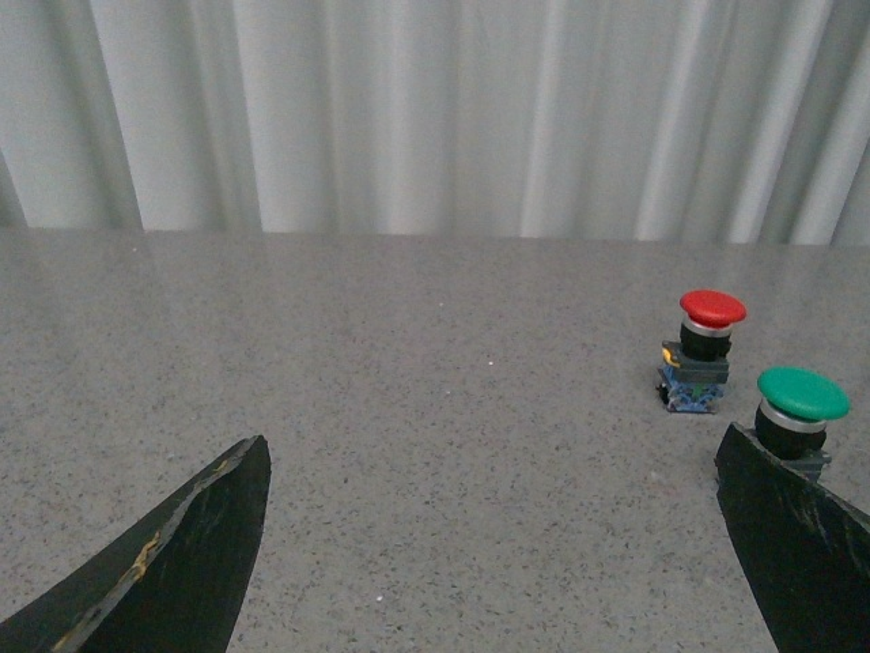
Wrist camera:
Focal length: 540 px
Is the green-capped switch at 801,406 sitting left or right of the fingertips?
Right
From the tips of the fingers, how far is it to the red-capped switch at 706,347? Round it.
29 cm
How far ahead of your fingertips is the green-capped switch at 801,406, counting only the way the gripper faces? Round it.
12 cm
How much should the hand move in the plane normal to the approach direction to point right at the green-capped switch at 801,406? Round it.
16 cm right and 9 cm down
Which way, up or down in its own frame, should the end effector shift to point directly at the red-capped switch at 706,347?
Down
